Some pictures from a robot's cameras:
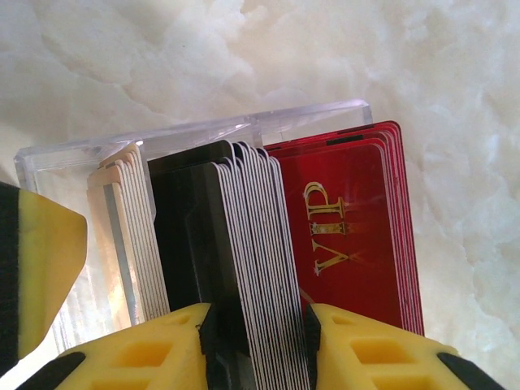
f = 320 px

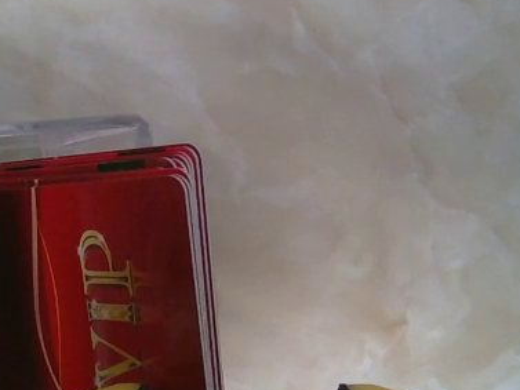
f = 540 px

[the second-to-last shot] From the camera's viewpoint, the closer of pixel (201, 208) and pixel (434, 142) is pixel (201, 208).
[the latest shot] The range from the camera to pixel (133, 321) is 9.2 cm.
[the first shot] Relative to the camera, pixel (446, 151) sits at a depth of 17.9 cm.
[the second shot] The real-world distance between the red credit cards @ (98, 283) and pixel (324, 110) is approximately 10.8 cm.
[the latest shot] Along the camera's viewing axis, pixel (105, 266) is 9.3 cm out.
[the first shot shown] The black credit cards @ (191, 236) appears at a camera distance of 9.0 cm.
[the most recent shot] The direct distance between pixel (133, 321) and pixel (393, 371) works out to 12.8 cm.
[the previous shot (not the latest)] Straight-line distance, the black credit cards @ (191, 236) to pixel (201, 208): 1.1 cm.
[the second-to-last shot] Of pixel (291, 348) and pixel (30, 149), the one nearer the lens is pixel (291, 348).
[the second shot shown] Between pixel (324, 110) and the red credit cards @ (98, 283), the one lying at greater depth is pixel (324, 110).
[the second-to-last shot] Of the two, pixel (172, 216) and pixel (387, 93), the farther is pixel (387, 93).
